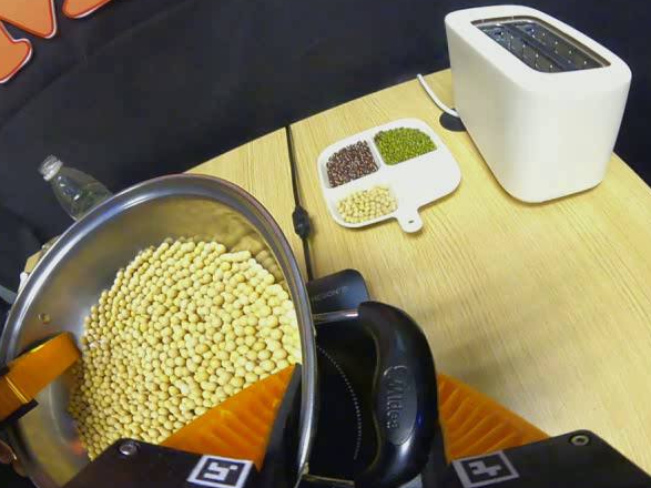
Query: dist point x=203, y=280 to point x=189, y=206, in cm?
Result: 5.1 cm
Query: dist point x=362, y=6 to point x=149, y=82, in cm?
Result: 35.0 cm
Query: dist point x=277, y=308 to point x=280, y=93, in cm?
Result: 44.8 cm
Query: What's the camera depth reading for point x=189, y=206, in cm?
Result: 20.2 cm
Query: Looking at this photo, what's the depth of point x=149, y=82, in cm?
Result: 43.1 cm
